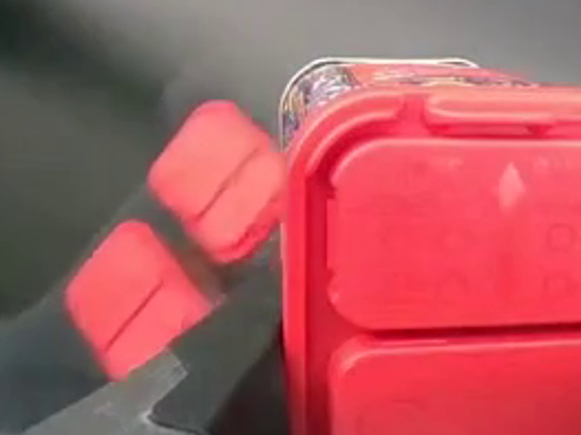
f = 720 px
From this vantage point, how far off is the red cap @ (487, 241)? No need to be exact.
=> About 3 inches.
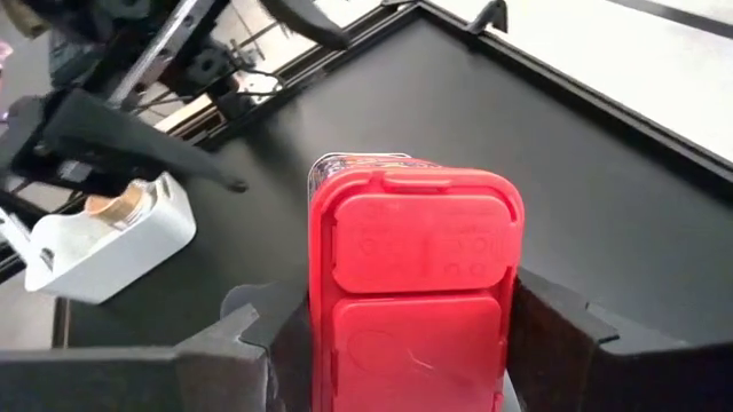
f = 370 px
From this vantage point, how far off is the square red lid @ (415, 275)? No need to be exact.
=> About 3 inches.
